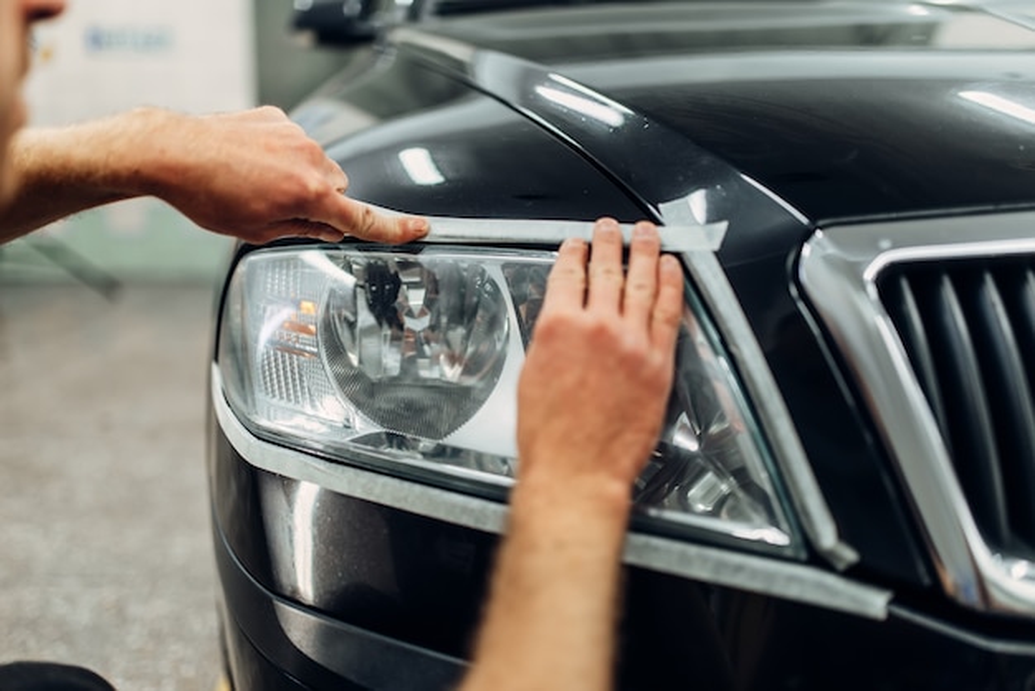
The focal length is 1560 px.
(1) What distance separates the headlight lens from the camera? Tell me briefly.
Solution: Close to 45.4 inches.
